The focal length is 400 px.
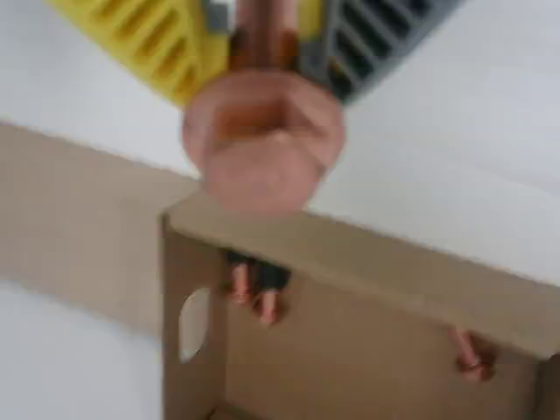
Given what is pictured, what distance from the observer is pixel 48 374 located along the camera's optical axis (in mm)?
296

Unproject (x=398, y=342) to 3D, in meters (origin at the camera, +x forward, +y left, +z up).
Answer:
(0.260, -0.083, -0.089)

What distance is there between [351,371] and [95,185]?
0.707 feet

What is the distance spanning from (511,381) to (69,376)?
0.301m

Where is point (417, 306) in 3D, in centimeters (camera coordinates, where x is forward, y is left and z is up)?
(19.3, -7.1, -4.9)

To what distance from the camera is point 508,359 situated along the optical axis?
0.787 ft

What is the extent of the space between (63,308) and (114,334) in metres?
0.046

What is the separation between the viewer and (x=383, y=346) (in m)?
0.263

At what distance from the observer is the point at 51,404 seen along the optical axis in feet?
0.950

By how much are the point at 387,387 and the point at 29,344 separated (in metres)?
0.263

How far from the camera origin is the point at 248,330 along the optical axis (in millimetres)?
291

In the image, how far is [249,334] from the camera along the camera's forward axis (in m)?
0.292

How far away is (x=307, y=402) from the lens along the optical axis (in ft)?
0.937

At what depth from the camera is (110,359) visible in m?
0.299
